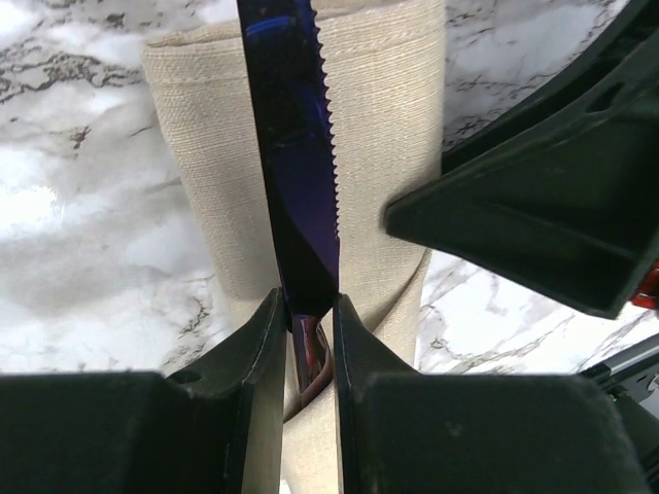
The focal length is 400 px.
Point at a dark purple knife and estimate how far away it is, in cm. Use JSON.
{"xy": [293, 154], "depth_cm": 9.9}
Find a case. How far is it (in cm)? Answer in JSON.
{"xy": [381, 134], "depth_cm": 13.1}
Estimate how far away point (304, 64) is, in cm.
8.9
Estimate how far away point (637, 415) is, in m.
0.384
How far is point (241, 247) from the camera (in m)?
0.141
